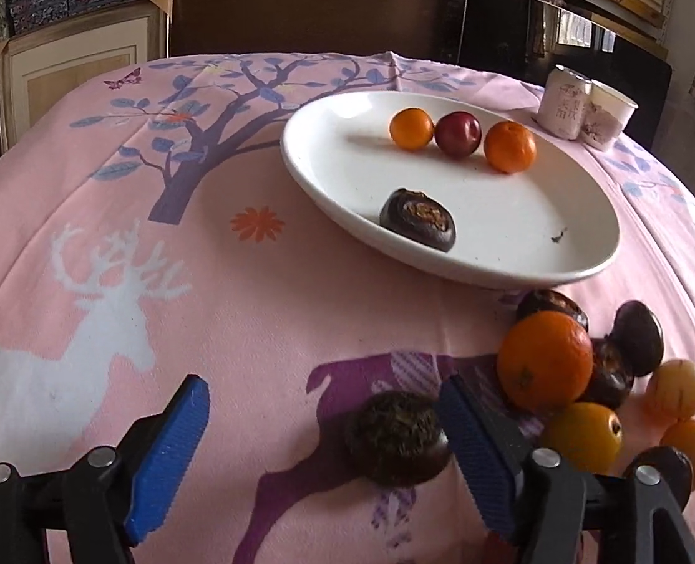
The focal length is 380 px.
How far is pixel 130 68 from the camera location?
448mm

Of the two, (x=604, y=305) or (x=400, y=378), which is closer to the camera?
(x=400, y=378)

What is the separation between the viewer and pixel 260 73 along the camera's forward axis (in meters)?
0.43

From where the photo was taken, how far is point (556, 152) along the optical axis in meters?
0.30

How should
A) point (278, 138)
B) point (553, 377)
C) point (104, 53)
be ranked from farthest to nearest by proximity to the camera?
1. point (104, 53)
2. point (278, 138)
3. point (553, 377)

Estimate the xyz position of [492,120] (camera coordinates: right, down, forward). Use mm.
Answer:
(144, -157, 334)

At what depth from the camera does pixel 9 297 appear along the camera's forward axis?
0.510 feet

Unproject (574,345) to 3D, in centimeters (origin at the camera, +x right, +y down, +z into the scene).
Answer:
(9.5, 2.6, 13.8)

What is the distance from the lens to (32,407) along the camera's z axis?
12.2cm

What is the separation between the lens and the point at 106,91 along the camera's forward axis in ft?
1.26

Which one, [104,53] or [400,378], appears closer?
[400,378]

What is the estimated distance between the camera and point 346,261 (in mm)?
212

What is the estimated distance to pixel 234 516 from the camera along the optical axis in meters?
0.12

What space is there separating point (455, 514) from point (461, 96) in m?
0.48

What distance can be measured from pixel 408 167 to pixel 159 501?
27.1 centimetres

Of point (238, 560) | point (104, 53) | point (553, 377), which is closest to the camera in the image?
point (238, 560)

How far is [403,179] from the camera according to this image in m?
0.27

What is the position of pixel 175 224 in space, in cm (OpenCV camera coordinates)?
(-10.5, -3.6, 21.8)

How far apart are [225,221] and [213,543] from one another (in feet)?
0.58

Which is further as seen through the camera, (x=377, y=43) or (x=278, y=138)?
(x=377, y=43)

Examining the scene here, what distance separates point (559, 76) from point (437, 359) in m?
0.42

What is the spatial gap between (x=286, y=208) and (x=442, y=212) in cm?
9.7

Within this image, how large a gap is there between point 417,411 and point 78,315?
16.8 centimetres
